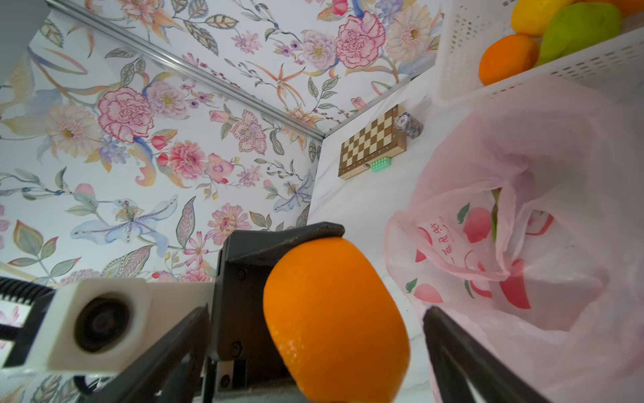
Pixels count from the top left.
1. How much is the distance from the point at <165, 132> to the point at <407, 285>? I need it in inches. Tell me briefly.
About 32.3 inches, straight-line.
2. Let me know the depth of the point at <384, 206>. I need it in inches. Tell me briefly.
About 22.0 inches from the camera.
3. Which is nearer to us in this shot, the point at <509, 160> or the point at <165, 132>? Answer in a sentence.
The point at <509, 160> is closer to the camera.
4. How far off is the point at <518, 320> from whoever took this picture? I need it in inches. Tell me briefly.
9.4 inches or so.
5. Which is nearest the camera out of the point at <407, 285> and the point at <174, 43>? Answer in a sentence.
The point at <407, 285> is nearer the lens.
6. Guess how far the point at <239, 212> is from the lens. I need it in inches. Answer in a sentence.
The camera is 33.4 inches from the point at <239, 212>.
